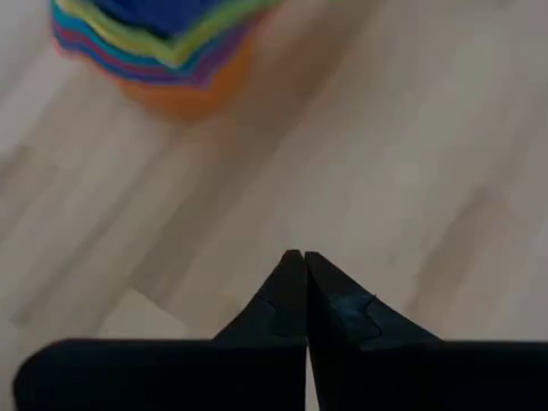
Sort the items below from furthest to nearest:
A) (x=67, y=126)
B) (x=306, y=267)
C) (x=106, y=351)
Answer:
(x=67, y=126), (x=306, y=267), (x=106, y=351)

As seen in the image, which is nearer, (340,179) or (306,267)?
(306,267)

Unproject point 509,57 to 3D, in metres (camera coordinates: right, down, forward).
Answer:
(0.147, -0.092, 0.228)

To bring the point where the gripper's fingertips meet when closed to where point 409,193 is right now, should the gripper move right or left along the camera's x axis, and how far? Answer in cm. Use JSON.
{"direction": "right", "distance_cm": 6.9}

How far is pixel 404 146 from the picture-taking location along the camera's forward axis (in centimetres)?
21.9

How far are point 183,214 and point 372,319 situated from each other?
15.8cm

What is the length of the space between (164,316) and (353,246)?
0.370 ft

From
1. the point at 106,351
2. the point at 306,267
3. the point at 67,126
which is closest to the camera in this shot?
the point at 106,351

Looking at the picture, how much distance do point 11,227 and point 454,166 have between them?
0.837ft

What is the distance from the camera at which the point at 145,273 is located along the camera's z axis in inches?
8.03

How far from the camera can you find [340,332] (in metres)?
0.068

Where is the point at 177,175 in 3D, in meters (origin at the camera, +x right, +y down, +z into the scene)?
(-0.054, -0.017, 0.209)

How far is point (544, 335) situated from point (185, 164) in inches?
9.17

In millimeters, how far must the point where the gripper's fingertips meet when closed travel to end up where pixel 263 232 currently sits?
102

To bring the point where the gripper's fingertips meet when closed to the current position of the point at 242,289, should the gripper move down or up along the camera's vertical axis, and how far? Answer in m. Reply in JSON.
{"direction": "down", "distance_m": 0.027}

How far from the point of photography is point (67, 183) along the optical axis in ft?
0.673

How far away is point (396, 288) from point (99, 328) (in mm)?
167

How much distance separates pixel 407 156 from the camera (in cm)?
21.9

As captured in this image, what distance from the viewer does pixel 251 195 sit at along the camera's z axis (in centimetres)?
21.1

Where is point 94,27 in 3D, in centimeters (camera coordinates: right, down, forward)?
(-7.0, -6.9, 14.4)

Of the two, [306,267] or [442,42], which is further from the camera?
[442,42]

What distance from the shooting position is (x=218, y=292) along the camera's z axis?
0.675ft

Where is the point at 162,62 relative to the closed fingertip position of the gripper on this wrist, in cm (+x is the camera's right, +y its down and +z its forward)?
(-5.5, -7.8, 3.9)

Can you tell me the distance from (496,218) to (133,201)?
0.212 m

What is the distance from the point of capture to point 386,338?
6.0 centimetres

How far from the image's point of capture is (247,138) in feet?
0.701

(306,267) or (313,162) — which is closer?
(306,267)
